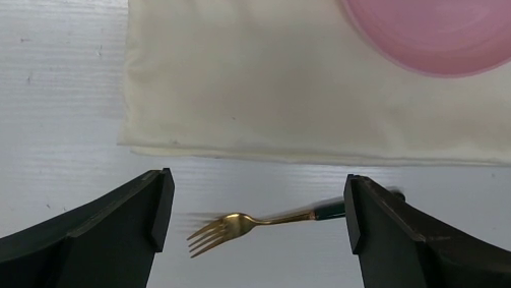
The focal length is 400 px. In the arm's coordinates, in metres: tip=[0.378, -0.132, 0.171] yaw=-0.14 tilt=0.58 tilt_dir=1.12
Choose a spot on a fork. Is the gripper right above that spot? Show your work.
Fork: pixel (230, 226)
Where the gripper would land: (223, 94)
Gap right in the image ≈ 0.002 m
Gap up in the image ≈ -0.116 m
Image right, in the arm's axes = (cos(yaw), sin(yaw)) = (cos(-0.14), sin(-0.14)) = (0.990, -0.140)
Image up, in the arm's axes = (-sin(yaw), cos(yaw)) = (0.140, 0.990)
Move = gap right × image right + gap up × image up = 0.002 × (0.990, -0.140) + (-0.116) × (0.140, 0.990) = (-0.014, -0.115) m
New position = tip + move = (0.378, -0.132) + (-0.014, -0.115) = (0.364, -0.247) m
Distance to move = √((-0.014)² + (-0.115)²) = 0.116 m
Lined up (within 0.02 m)? 0.116 ≥ 0.02, so no
